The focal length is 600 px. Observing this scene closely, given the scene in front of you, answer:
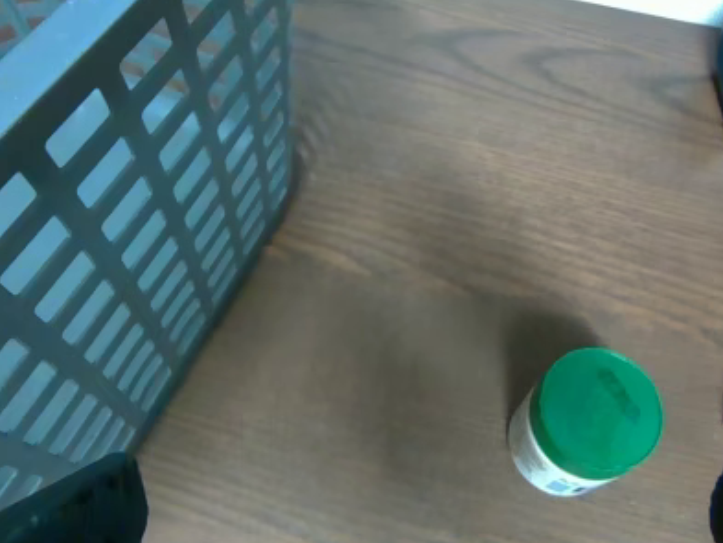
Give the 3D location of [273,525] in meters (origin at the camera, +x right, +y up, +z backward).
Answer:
(-0.051, -0.150, -0.358)

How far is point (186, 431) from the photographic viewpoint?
15.19 inches

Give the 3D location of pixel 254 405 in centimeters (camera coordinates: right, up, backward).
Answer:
(-6.7, -8.6, -39.2)

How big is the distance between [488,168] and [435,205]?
58 millimetres

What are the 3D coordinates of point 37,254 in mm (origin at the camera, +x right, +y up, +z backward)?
(-101, 5, -200)

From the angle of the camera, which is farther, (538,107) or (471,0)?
(471,0)

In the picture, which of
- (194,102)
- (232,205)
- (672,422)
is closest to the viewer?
(194,102)

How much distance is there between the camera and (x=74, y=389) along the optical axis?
255 mm

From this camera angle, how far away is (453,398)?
0.389 m

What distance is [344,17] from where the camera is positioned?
56.2 centimetres

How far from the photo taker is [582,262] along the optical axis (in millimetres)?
433

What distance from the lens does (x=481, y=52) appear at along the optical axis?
0.539 metres

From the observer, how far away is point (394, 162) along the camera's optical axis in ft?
1.578

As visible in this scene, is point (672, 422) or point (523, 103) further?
point (523, 103)

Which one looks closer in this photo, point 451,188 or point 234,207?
point 234,207

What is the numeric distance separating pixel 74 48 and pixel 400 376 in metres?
0.279

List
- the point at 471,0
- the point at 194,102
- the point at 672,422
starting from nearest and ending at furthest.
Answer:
the point at 194,102
the point at 672,422
the point at 471,0

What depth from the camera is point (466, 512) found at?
35.6 cm

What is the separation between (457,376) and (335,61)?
0.303 meters

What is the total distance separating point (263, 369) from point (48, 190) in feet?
0.761

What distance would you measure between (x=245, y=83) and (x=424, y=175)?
21.9cm

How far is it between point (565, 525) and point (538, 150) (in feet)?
0.951

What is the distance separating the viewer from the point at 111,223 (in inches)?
9.02
